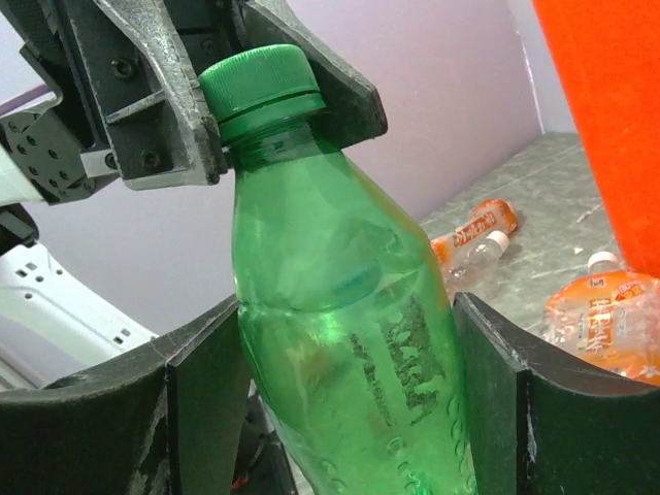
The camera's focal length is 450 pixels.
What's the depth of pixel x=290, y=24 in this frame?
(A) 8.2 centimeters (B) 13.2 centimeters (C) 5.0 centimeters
(B)
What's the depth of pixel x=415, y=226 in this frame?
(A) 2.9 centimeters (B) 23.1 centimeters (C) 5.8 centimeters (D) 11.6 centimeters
(D)
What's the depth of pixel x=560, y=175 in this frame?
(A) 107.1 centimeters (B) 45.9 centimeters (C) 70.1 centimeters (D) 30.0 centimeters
(C)
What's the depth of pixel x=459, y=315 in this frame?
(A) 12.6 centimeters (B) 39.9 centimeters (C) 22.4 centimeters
(A)
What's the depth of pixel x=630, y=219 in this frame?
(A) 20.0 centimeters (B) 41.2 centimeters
(B)
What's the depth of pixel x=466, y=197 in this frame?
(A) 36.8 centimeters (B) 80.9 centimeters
(B)
